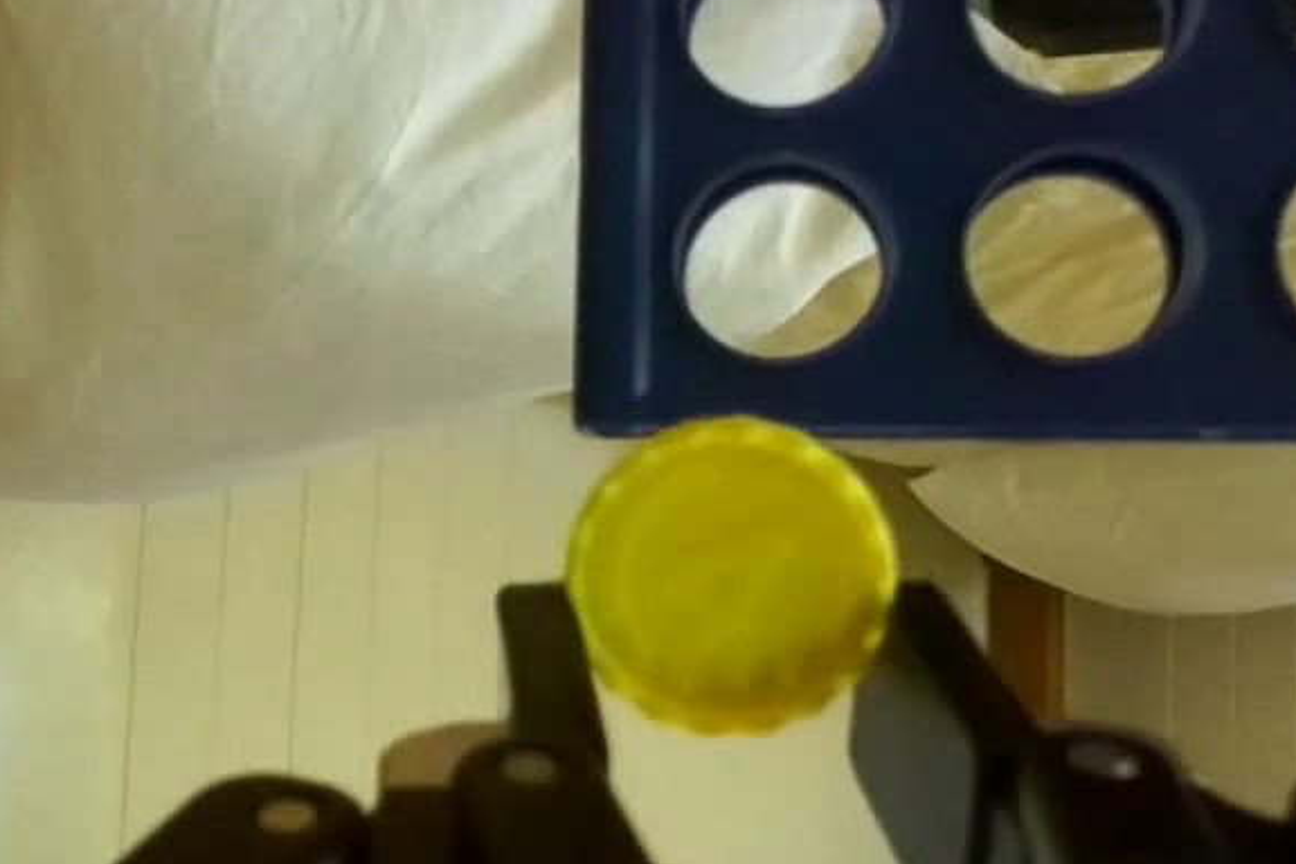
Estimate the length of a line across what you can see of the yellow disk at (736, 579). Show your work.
Real size ≈ 3.1 cm
Opposite edges: (683, 426), (787, 724)
Apparent size = √((787 − 683)² + (724 − 426)²) = 316 px
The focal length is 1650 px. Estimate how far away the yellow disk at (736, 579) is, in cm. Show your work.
Distance = focal length × real size ÷ apparent size = 1650 × 3.1 ÷ 316 = 16.2 cm
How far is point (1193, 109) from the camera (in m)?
0.195
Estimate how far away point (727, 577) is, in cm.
16.0
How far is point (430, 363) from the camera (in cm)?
55.6
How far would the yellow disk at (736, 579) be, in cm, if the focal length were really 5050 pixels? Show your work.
Distance = focal length × real size ÷ apparent size = 5050 × 3.1 ÷ 316 = 49.5 cm
